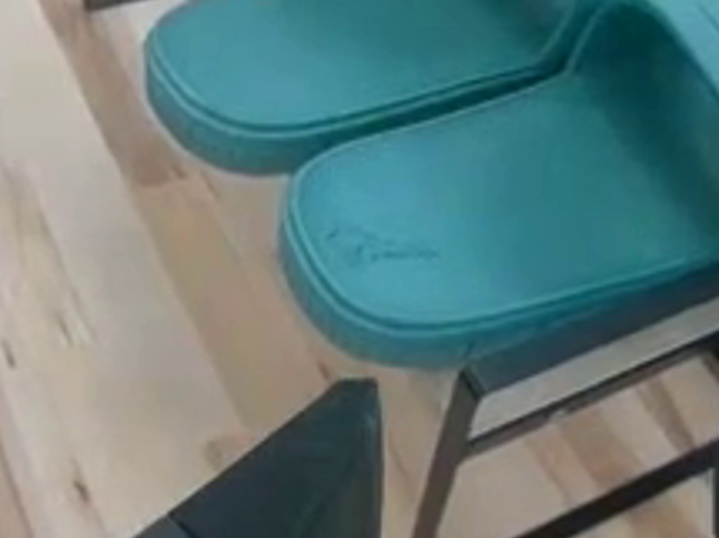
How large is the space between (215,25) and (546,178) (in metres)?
0.131

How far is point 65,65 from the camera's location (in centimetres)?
62.2

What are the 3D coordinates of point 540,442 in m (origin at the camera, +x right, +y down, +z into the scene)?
(0.084, 0.080, 0.501)

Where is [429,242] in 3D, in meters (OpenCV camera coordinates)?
(0.023, -0.009, 0.346)

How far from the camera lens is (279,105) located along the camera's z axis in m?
0.368

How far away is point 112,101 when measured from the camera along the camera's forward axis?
0.607m

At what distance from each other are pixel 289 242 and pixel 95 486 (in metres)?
0.190

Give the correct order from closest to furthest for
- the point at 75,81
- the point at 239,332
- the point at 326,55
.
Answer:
the point at 326,55 < the point at 239,332 < the point at 75,81

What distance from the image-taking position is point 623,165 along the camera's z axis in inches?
14.66

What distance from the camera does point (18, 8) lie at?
25.50 inches

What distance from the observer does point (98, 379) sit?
502 mm

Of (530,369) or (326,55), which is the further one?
(326,55)

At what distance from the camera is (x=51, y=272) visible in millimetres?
536

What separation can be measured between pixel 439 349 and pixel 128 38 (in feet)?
1.266

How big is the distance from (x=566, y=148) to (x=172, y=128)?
13.6 centimetres

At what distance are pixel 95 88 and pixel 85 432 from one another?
21.5 centimetres

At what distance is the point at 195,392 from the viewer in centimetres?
50.3

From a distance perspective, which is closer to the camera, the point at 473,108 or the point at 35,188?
the point at 473,108

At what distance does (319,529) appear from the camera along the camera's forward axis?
0.248 ft

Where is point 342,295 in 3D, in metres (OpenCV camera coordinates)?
(-0.004, 0.008, 0.327)

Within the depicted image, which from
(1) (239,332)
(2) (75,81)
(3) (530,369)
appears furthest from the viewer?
(2) (75,81)

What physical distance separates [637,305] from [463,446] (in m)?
0.071

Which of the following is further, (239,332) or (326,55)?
(239,332)
